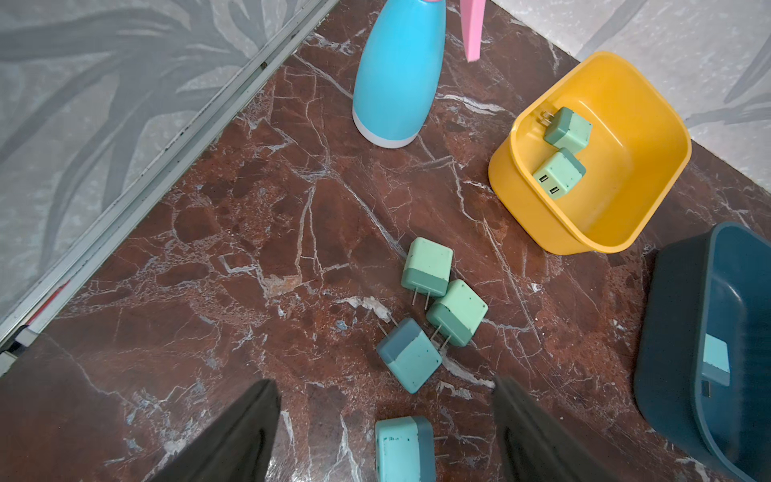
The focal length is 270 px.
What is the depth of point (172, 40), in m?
0.258
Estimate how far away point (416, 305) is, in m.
0.273
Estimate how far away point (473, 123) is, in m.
0.347
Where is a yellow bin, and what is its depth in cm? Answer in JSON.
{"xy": [626, 188], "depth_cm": 35.3}
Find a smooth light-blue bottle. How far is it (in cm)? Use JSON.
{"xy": [396, 70], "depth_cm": 22.9}
